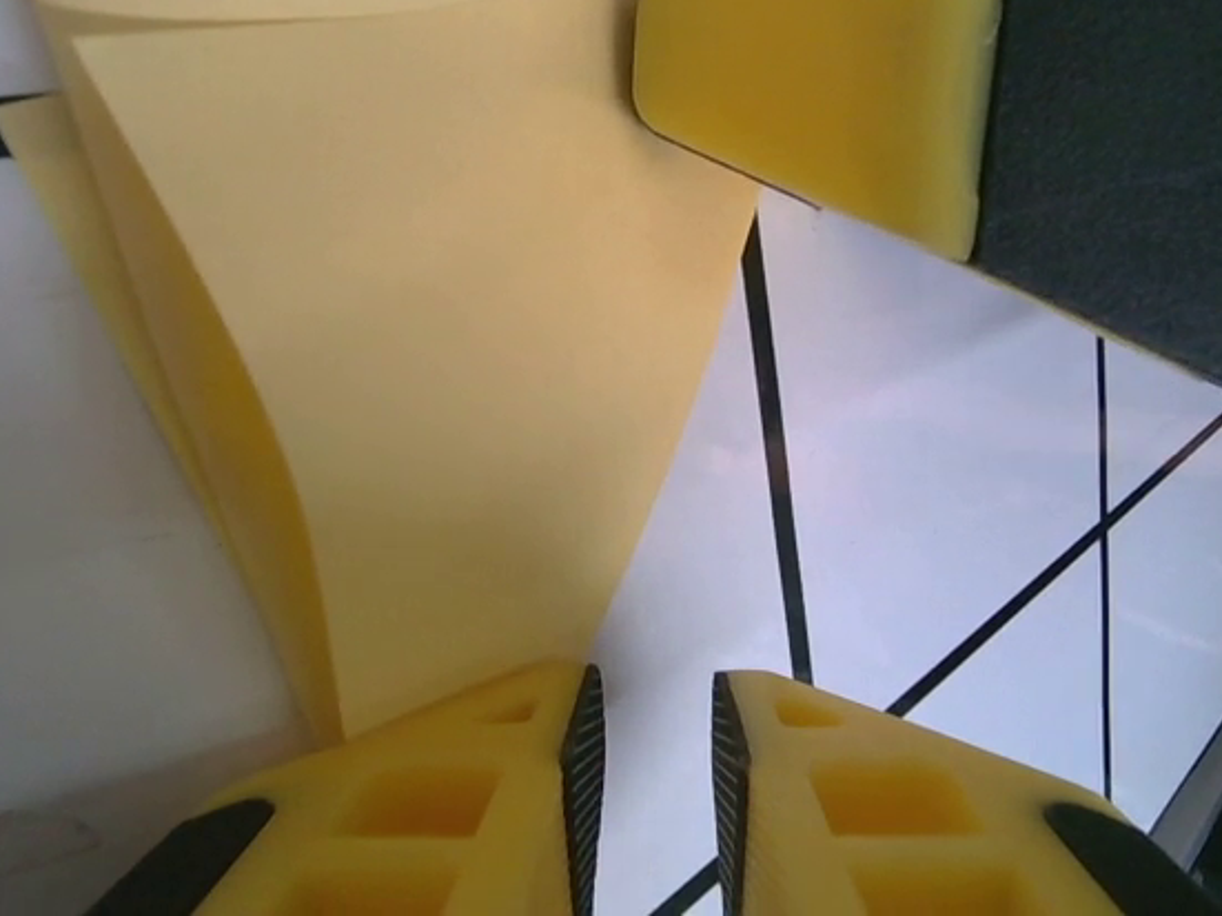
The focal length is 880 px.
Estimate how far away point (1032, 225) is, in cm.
6.6
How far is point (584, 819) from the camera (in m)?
0.09
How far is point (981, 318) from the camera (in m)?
0.14
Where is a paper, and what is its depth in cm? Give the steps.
Location: (462, 271)
Edges: (369, 19), (586, 648)
Size in pixels = √((586 - 369)² + (648 - 19)²) = 665 px
Actual size ≈ 6.6 cm
Depth = focal length × actual size / size in pixels = 880 × 6.6 / 665 = 8.7 cm
